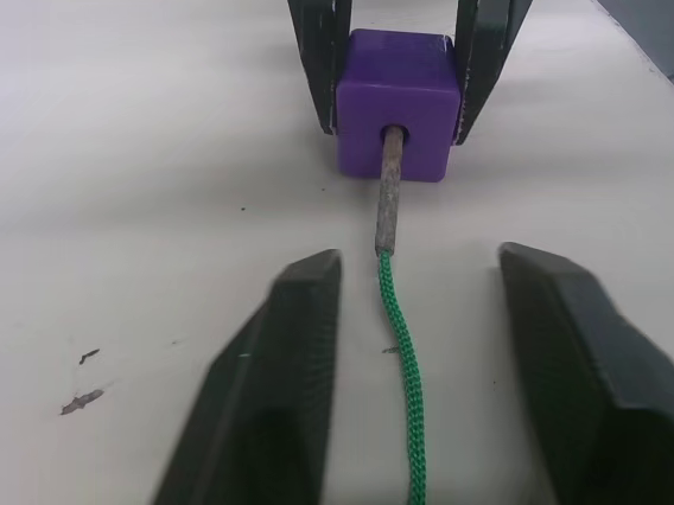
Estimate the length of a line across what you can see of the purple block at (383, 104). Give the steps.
Real span ≈ 2.8 cm
Edges: (336, 101), (458, 109)
Span in the image = √((458 − 336)² + (109 − 101)²) = 122 px
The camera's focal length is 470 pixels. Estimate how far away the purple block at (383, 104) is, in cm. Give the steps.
Distance from the camera = focal length × real span / span in the image = 470 × 2.8 / 122 = 10.8 cm
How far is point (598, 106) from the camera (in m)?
0.15
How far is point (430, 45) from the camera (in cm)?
12.0
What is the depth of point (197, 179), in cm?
13.1
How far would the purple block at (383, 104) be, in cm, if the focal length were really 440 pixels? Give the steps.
Distance from the camera = focal length × real span / span in the image = 440 × 2.8 / 122 = 10.1 cm
